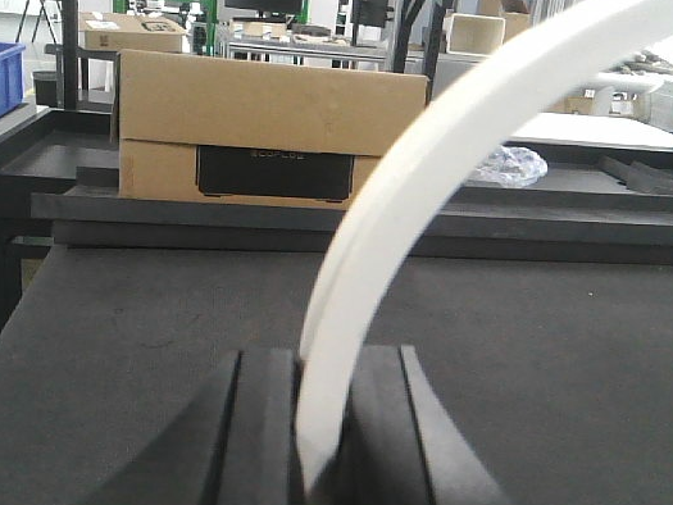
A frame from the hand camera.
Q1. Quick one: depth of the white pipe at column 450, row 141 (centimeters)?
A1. 8.3 cm

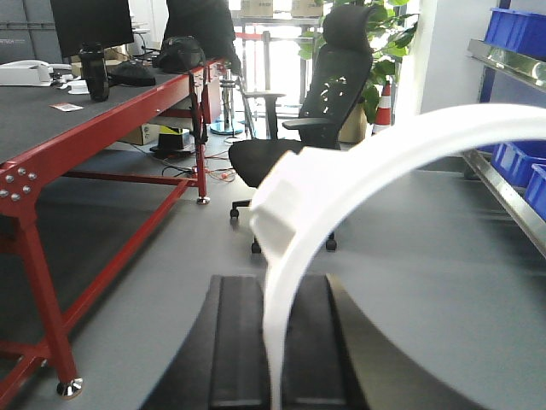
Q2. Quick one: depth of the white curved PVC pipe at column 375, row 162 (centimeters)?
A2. 8.4 cm

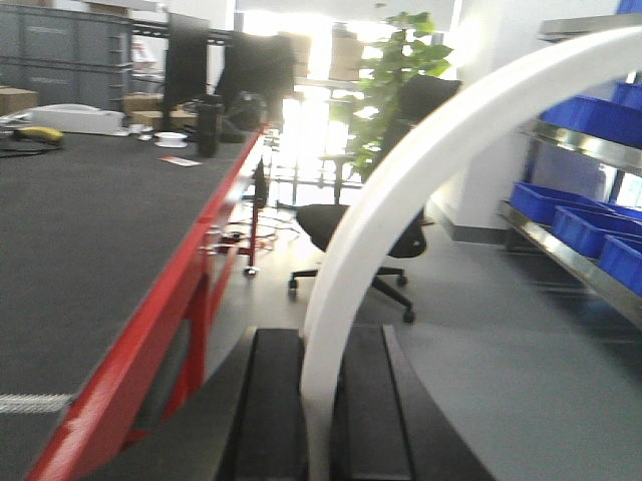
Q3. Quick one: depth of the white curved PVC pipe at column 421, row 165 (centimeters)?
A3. 8.4 cm

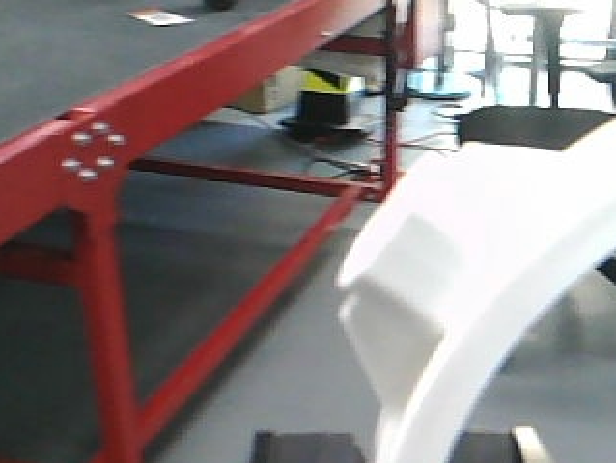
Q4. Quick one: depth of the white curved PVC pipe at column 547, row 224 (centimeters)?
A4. 9.0 cm

